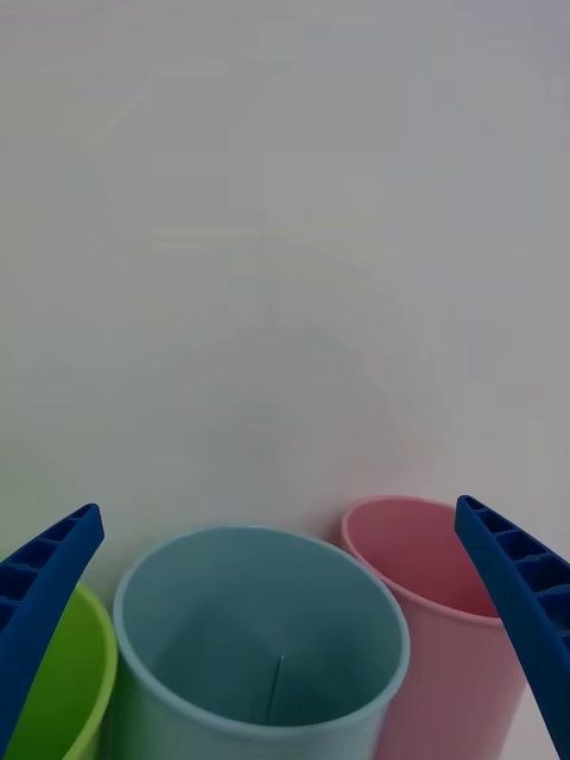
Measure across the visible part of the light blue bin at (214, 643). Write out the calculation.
True size ≈ 15.3 cm
Opposite edges: (119, 643), (409, 643)
Size in pixels = 409 − 119 = 290 px
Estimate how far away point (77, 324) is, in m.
0.273
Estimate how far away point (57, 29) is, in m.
0.235
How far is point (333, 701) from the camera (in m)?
0.329
